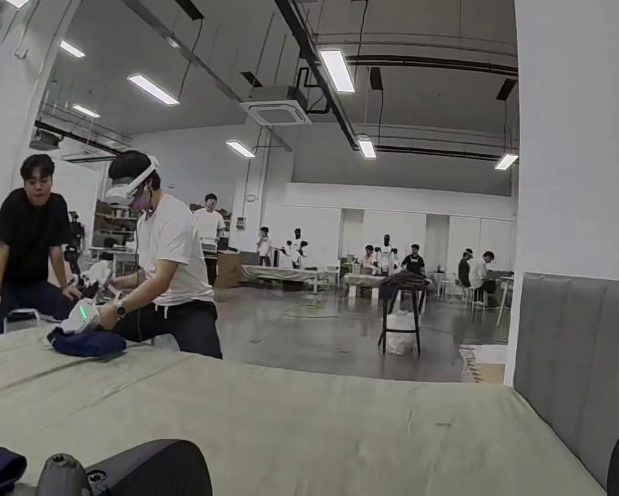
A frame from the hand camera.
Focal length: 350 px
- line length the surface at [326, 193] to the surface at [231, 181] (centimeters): 303
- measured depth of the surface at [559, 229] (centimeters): 95
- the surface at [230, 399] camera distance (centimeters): 87
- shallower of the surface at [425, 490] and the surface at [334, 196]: surface at [425, 490]
